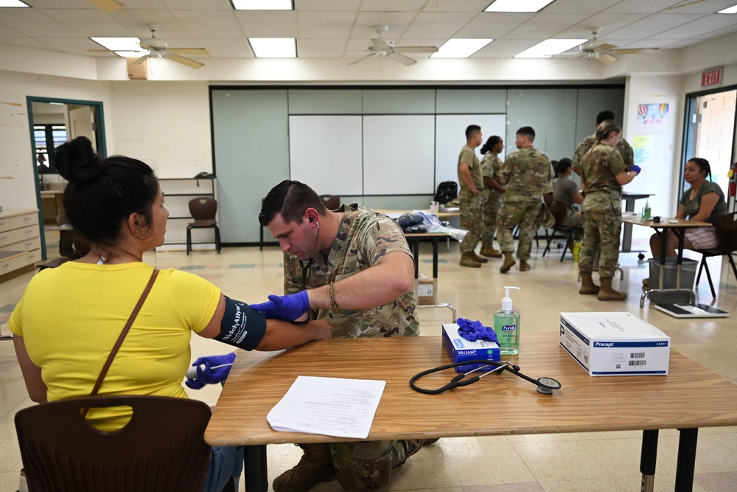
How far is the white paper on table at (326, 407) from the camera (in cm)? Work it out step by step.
Edge pixels: (269, 410), (373, 420)
Real span ≈ 24.6 cm
Span in pixels = √((373 - 269)² + (420 - 410)²) = 104 px
Focal length ≈ 500 px
Distance from the camera = focal length × real span / span in pixels = 500 × 24.6 / 104 = 118.3 cm
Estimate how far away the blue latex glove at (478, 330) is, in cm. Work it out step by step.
Edge pixels: (457, 319), (499, 346)
Real span ≈ 15.3 cm
Span in pixels = √((499 - 457)² + (346 - 319)²) = 50 px
Distance from the camera = focal length × real span / span in pixels = 500 × 15.3 / 50 = 153.0 cm
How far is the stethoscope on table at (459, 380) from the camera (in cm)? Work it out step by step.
Edge pixels: (409, 382), (560, 382)
Real span ≈ 39.9 cm
Span in pixels = 560 - 409 = 151 px
Distance from the camera = focal length × real span / span in pixels = 500 × 39.9 / 151 = 132.1 cm
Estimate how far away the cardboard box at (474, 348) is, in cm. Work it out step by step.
Edge pixels: (444, 348), (499, 348)
Real span ≈ 15.8 cm
Span in pixels = 499 - 444 = 55 px
Distance from the camera = focal length × real span / span in pixels = 500 × 15.8 / 55 = 143.6 cm
